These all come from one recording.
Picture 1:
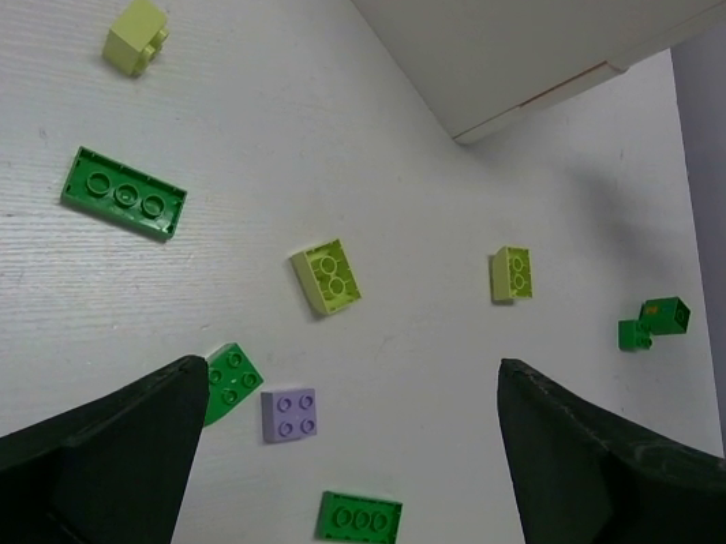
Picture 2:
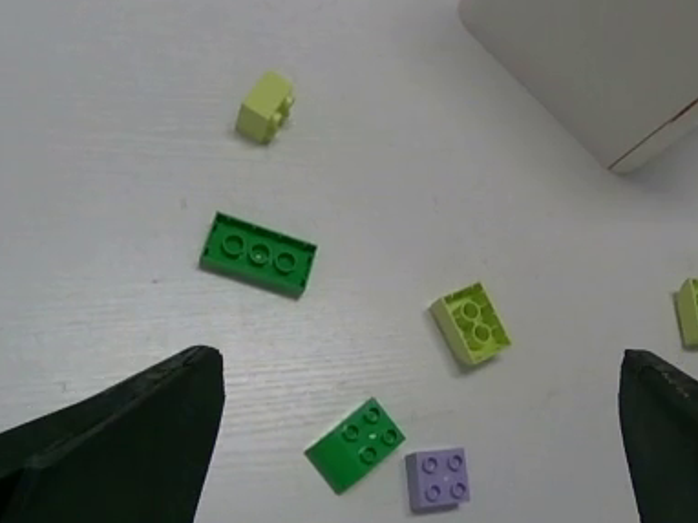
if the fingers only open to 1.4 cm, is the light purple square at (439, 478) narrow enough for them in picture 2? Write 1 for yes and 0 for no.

0

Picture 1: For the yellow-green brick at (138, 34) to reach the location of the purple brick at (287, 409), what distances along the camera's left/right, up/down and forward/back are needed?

8.0 cm to the right, then 22.4 cm down, then 4.1 cm forward

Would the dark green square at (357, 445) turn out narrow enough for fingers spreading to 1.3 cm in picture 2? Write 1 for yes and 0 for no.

0

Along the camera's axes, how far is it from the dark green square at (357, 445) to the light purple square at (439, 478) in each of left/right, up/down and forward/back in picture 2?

4.7 cm to the right, then 2.2 cm down, then 1.2 cm forward

